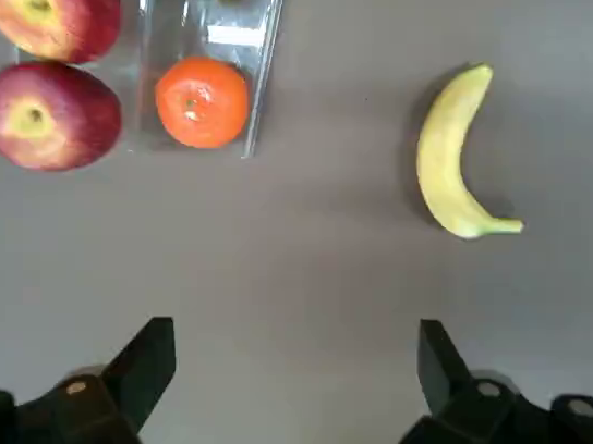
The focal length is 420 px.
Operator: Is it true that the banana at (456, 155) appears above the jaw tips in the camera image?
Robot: yes
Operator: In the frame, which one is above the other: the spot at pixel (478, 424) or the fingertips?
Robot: the fingertips
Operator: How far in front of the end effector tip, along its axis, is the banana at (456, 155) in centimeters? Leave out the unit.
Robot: 25.3
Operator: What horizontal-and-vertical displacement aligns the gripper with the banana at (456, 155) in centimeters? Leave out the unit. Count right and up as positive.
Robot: [13.1, 5.1]
